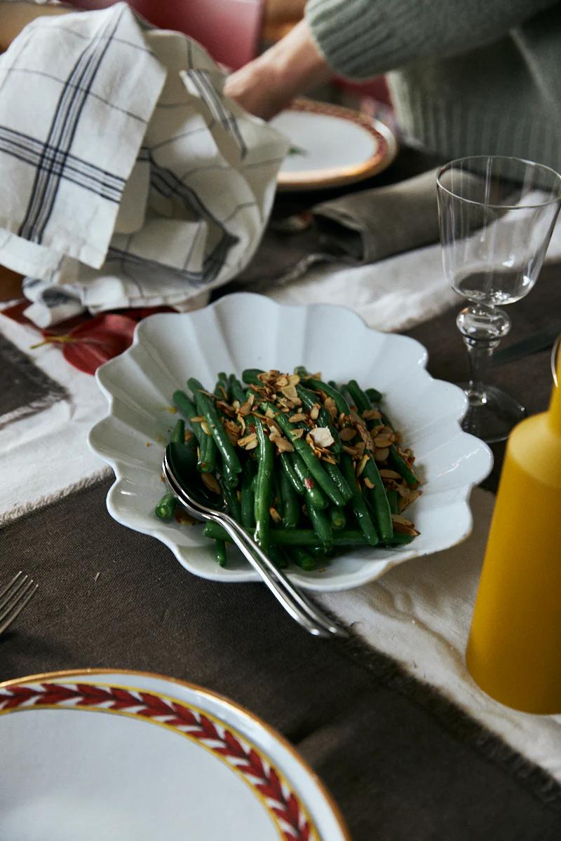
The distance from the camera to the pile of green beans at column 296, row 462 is 88.5 cm.
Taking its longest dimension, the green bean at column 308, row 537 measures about 14.1 cm.
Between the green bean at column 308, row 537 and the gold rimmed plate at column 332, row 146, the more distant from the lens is the gold rimmed plate.
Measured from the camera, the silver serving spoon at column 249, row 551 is 81.5 cm away.
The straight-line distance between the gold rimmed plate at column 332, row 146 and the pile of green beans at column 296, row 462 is 69.7 cm.
